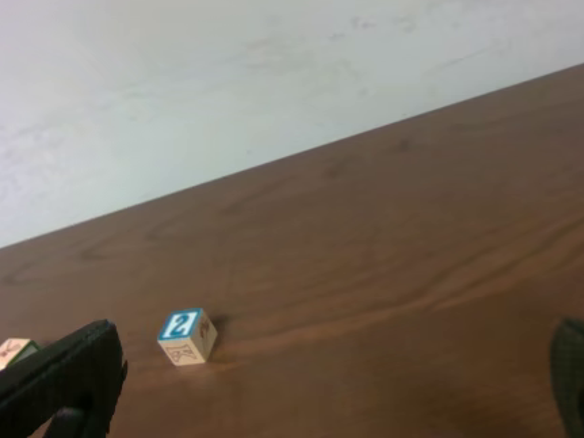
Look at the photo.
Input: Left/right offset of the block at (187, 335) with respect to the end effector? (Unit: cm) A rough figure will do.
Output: 11 left
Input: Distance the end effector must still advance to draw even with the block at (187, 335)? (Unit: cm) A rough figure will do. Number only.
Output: 18
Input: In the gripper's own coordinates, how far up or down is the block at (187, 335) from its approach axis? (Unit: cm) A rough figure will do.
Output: 16 down
